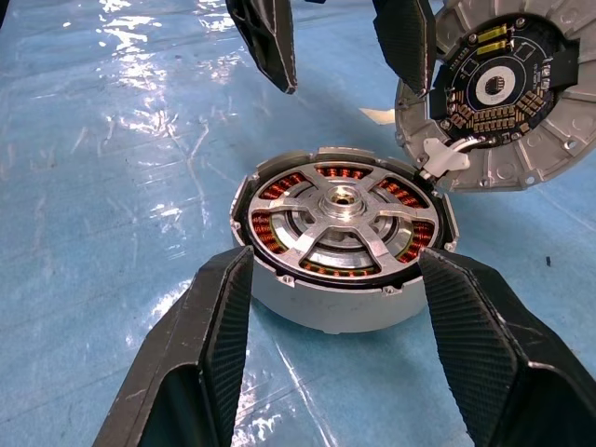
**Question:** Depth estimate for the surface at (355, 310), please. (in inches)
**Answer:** Looks like 5.2 in.

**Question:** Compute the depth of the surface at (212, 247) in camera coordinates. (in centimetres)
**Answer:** Maybe 19.3 cm.

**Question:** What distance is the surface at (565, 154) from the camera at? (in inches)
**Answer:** I'd estimate 5.4 in.

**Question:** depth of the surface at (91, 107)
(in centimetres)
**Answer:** 29.2 cm from the camera.

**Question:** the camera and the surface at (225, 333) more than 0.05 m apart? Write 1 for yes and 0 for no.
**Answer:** 1

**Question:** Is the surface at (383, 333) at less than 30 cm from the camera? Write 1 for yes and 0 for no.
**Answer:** 1

